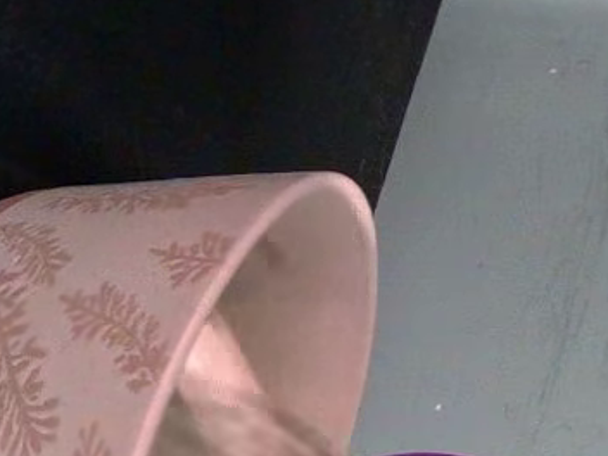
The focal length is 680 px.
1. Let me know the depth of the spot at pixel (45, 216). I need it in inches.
6.1 inches
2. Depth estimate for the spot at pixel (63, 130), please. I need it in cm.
19.2 centimeters
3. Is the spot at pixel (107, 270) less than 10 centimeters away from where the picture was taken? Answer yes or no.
no
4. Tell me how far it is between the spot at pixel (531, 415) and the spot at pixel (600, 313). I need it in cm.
13.2 centimeters
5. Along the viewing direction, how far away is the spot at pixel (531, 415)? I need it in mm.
677 millimeters
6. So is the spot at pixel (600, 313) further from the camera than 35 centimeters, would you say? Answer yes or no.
yes
